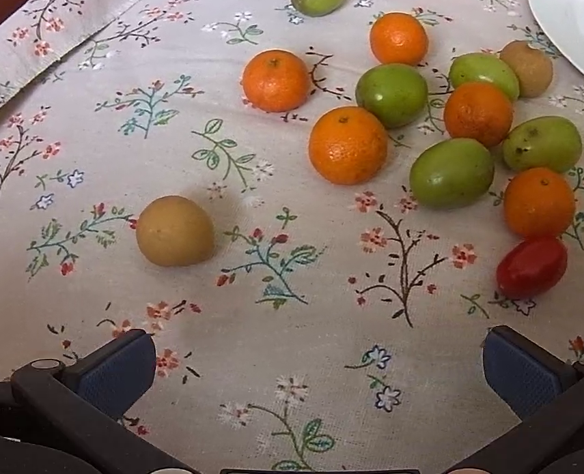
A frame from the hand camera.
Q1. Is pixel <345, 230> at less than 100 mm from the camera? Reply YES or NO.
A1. NO

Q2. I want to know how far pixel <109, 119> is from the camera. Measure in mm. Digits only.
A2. 253

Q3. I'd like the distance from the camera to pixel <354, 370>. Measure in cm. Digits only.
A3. 17.7

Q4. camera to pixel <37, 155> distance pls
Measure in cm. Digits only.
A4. 24.6

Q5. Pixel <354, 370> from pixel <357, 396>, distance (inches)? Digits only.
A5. 0.4

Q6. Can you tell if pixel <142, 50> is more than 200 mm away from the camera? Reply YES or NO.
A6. YES

